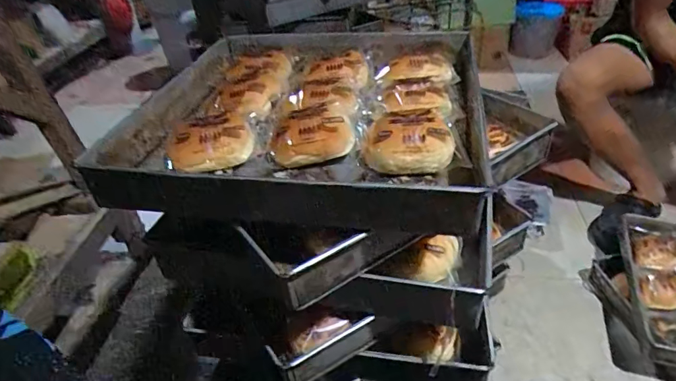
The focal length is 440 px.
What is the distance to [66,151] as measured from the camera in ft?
3.563

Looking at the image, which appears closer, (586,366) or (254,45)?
(254,45)

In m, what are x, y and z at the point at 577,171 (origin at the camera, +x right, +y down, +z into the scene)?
(0.907, -0.071, 1.672)

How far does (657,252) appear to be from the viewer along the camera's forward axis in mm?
1137

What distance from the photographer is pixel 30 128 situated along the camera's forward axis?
7.242 ft

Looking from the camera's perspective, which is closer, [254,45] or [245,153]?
[245,153]

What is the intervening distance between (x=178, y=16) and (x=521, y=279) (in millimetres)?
2400

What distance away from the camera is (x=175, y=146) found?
530 mm

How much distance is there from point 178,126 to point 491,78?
2.561 meters

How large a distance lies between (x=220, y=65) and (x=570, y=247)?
1105 millimetres

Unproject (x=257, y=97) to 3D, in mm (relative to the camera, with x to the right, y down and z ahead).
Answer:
(-111, -127, 606)

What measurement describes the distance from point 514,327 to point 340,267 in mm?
866

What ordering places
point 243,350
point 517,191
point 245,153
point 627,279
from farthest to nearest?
1. point 517,191
2. point 627,279
3. point 243,350
4. point 245,153

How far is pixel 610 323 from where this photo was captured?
1075mm

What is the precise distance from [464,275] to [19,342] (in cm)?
42.9

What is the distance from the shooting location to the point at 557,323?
1.118 meters

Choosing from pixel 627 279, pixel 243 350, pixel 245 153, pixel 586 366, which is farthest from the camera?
pixel 627 279

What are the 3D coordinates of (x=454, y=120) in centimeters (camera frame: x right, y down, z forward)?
(14.5, -8.7, 54.7)

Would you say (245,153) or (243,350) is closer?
(245,153)

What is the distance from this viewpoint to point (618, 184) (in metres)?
1.639

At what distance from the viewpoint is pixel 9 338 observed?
29.5 centimetres

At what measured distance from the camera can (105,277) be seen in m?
1.444

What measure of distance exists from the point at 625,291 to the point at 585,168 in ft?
2.144
